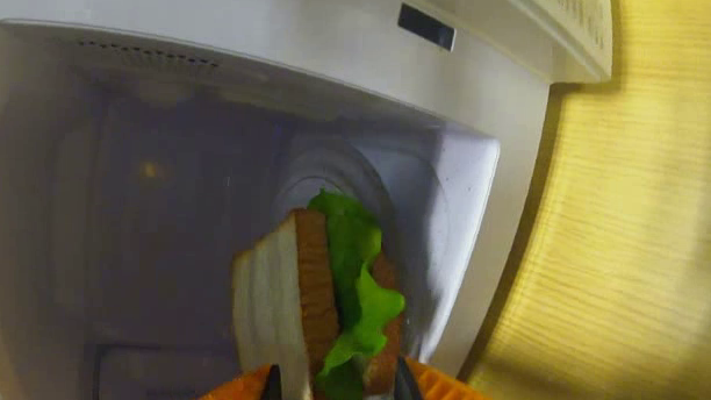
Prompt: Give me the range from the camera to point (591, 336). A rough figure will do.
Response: ~6 in

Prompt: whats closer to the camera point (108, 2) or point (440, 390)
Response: point (108, 2)

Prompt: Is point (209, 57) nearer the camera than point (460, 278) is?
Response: yes

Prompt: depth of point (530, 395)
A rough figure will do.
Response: ~6 in

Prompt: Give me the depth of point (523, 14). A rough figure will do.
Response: ~4 in

